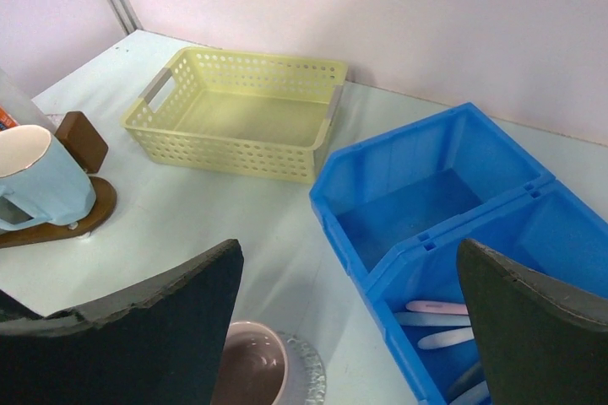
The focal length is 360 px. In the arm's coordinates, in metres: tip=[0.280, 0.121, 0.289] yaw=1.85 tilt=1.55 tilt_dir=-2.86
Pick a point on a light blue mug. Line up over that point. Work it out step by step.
Light blue mug: pixel (30, 177)
Where the gripper would land: (363, 388)
Error right in the image ≈ -0.355 m
Error up in the image ≈ 0.186 m
Image right, in the arm's axes = (cos(yaw), sin(yaw)) = (cos(1.85), sin(1.85)) = (-0.276, 0.961)
Image up, in the arm's axes = (-sin(yaw), cos(yaw)) = (-0.961, -0.276)
Move = error right × image right + error up × image up = -0.355 × (-0.276, 0.961) + 0.186 × (-0.961, -0.276) = (-0.081, -0.392) m
Target = tip + move = (0.280, 0.121) + (-0.081, -0.392) = (0.199, -0.271) m
Distance to move = √((-0.081)² + (-0.392)²) = 0.400 m
Lined up before moving (within 0.02 m)? 0.400 ≥ 0.02, so no
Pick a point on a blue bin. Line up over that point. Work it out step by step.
Blue bin: pixel (495, 219)
Where the gripper would land: (363, 388)
Error right in the image ≈ 0.137 m
Error up in the image ≈ 0.132 m
Image right, in the arm's axes = (cos(yaw), sin(yaw)) = (cos(1.85), sin(1.85)) = (-0.276, 0.961)
Image up, in the arm's axes = (-sin(yaw), cos(yaw)) = (-0.961, -0.276)
Move = error right × image right + error up × image up = 0.137 × (-0.276, 0.961) + 0.132 × (-0.961, -0.276) = (-0.165, 0.095) m
Target = tip + move = (0.280, 0.121) + (-0.165, 0.095) = (0.115, 0.216) m
Distance to move = √((-0.165)² + 0.095²) = 0.190 m
Lined up before moving (within 0.02 m)? 0.190 ≥ 0.02, so no
